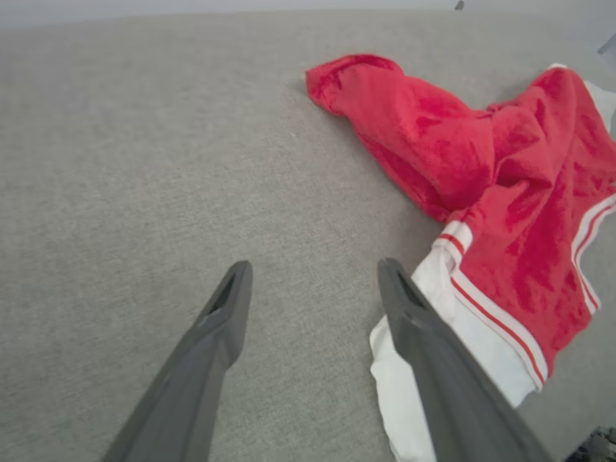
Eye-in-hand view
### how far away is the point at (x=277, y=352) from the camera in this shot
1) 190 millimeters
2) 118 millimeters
1

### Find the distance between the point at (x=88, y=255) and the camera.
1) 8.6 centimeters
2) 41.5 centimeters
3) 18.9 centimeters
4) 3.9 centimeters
3

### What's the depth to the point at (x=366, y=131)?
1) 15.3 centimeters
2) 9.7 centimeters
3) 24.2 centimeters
3

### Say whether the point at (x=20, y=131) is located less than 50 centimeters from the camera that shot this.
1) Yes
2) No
1

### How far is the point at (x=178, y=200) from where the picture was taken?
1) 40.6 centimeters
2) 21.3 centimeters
2

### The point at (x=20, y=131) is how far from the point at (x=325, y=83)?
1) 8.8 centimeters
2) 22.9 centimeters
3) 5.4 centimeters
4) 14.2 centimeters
2

